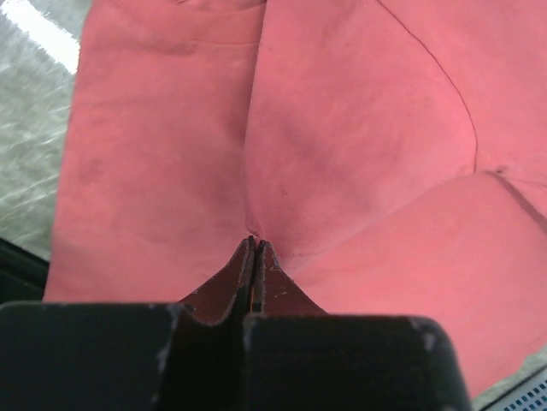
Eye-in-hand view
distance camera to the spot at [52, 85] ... 8in.
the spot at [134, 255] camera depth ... 10in.
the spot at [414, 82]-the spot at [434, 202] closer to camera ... The spot at [414, 82].
